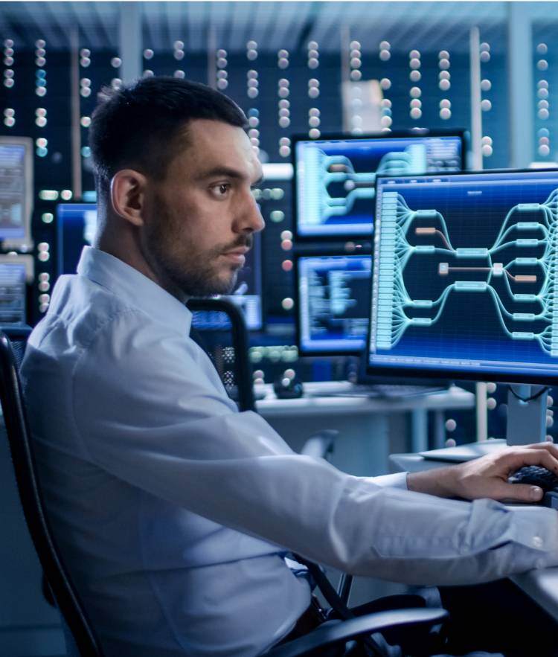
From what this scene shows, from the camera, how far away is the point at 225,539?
0.90 meters

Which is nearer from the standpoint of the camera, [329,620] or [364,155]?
[329,620]

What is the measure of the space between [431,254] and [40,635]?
1.69m

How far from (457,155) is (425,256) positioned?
2.58ft

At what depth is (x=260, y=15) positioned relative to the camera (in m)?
5.61

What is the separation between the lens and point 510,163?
3.37 metres

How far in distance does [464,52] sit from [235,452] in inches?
236

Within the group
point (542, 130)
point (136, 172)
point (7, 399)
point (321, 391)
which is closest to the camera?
point (7, 399)

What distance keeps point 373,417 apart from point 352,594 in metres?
0.54

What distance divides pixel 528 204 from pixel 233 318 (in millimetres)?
611

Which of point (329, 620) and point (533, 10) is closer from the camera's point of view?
point (329, 620)

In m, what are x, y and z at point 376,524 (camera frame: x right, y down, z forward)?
(0.10, 0.21, 0.76)

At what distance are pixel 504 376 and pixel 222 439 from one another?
0.73m

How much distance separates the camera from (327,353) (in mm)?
2057

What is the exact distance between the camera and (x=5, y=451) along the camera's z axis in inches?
85.2

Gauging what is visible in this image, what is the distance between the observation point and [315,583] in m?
1.12

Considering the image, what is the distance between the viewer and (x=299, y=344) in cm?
205

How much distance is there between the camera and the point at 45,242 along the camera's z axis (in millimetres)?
2234

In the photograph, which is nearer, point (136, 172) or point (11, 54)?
point (136, 172)

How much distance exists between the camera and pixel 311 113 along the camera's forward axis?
5.84 m

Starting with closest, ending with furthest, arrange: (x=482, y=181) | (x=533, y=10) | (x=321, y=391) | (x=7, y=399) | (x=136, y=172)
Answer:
(x=7, y=399)
(x=136, y=172)
(x=482, y=181)
(x=321, y=391)
(x=533, y=10)

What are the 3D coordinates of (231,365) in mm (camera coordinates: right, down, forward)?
(-117, 91, 1764)

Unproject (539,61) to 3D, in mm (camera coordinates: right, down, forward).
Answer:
(2078, -2134, 5785)
